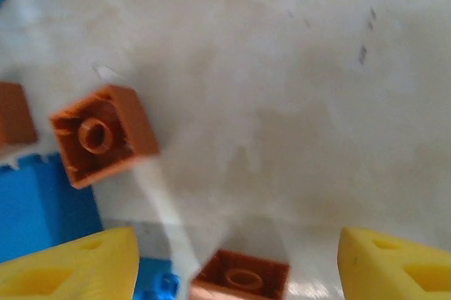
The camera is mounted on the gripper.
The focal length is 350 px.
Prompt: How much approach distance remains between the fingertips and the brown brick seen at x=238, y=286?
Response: I'd say 1.5 cm.

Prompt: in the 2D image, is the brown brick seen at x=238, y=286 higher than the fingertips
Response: No.

